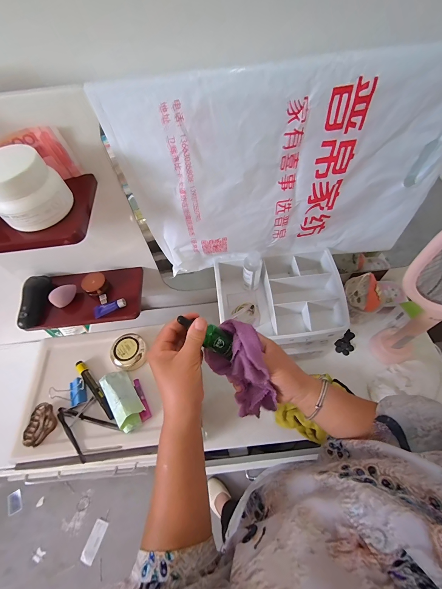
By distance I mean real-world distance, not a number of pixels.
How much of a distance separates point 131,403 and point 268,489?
254 mm

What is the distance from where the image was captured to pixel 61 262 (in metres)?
0.57

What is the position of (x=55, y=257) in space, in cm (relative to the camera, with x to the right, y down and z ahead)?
(-37.0, -8.3, 56.8)

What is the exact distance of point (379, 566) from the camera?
0.20m

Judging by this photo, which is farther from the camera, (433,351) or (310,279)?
(433,351)

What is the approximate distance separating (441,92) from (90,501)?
1730 millimetres

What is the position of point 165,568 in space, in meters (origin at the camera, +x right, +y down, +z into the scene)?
(-0.055, 0.271, 0.250)

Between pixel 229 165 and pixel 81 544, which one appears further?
pixel 81 544

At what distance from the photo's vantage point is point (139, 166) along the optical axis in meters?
0.38

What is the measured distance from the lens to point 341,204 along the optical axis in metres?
0.48

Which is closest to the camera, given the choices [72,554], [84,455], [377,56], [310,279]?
[377,56]

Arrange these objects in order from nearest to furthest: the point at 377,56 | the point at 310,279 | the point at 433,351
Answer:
the point at 377,56
the point at 310,279
the point at 433,351

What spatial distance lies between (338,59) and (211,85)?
16.0 centimetres

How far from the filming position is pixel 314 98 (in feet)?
1.10

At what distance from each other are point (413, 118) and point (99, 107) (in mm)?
433

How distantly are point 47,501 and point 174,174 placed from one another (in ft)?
5.17

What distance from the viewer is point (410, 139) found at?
387 mm

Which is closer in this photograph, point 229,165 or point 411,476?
point 411,476

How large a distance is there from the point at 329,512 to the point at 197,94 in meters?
0.49

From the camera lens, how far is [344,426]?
1.125ft

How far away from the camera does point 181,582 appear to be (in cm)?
24.6

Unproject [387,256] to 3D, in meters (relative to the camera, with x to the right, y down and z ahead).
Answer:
(1.063, -0.240, 1.622)

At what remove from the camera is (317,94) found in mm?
333
